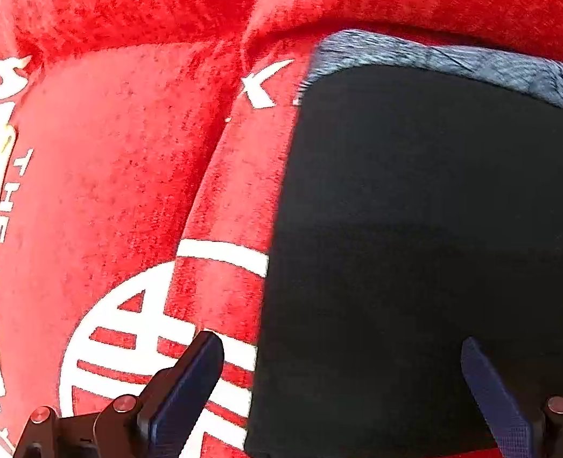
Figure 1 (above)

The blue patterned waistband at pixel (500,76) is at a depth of 12 cm.
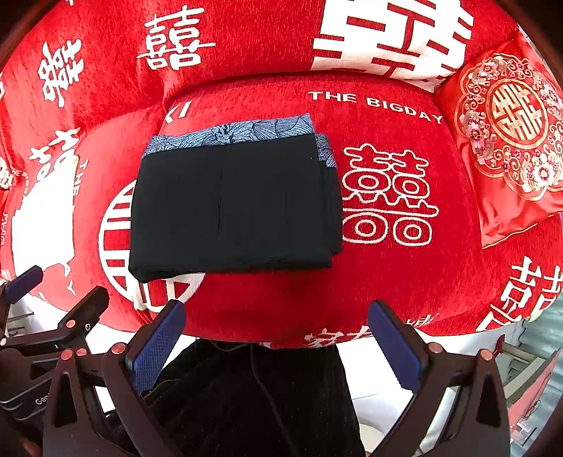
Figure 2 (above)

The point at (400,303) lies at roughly 29 cm from the camera.
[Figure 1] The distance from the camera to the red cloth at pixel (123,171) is 25 cm.
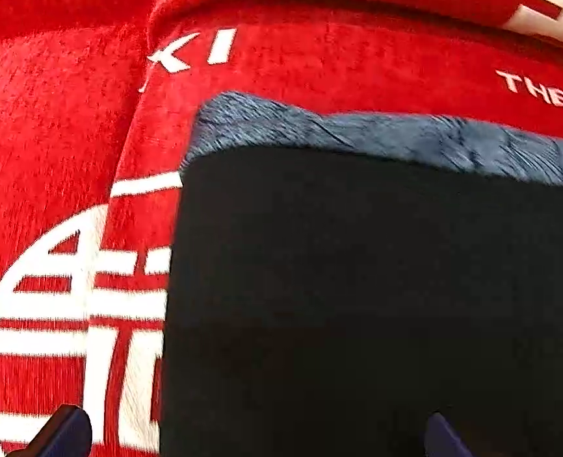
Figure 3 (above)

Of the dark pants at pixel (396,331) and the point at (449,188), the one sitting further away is the point at (449,188).
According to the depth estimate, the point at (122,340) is 23 cm from the camera.
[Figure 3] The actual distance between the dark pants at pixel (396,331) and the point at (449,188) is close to 8 cm.
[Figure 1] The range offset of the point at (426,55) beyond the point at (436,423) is 3 cm.
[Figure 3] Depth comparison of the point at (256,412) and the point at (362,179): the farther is the point at (362,179).
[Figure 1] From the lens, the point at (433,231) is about 11 cm away.
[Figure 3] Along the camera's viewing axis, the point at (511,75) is 34 cm out.
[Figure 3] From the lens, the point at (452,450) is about 9 cm away.
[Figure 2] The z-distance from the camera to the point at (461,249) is 28 cm.
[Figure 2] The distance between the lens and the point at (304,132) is 24 cm.
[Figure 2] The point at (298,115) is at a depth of 34 cm.
